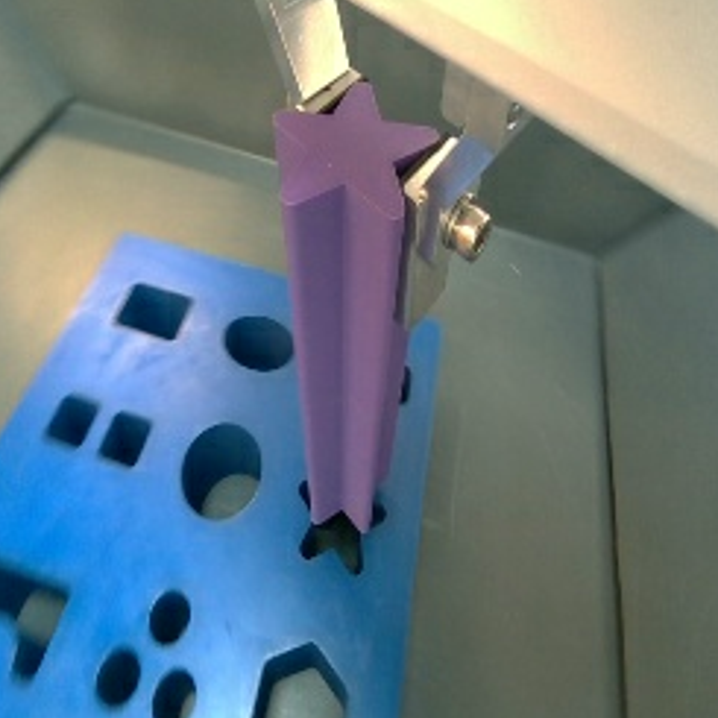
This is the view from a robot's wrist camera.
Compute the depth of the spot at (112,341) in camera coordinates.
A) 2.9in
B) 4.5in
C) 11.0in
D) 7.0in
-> C
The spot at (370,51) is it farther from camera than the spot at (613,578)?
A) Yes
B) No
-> A
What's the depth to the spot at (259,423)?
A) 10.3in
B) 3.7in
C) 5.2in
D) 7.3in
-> A
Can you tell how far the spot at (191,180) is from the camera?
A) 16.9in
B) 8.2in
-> A
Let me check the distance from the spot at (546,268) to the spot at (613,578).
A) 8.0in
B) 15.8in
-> A
